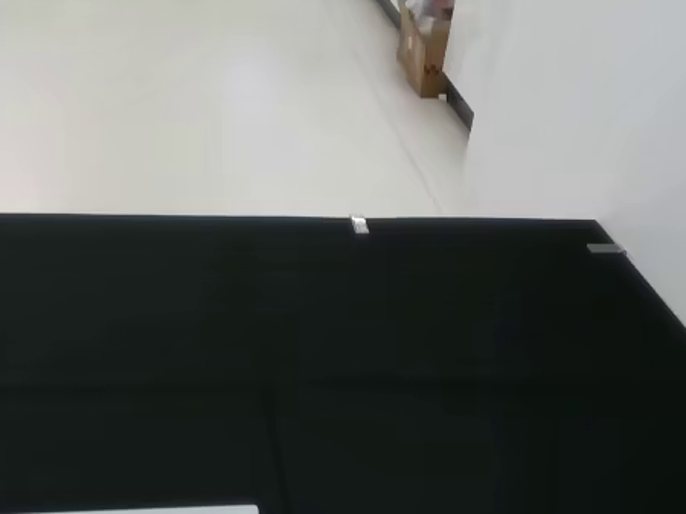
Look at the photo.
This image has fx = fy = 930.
depth at the spot at pixel (680, 369) (millimetres):
1002
the spot at pixel (647, 476) depth from viewpoint (millimetres):
850
the spot at pixel (38, 346) z distance from camera (millimetres):
895
the spot at pixel (342, 151) distance from lens (millimetres):
2806
the spot at pixel (320, 70) depth (millimetres):
3362
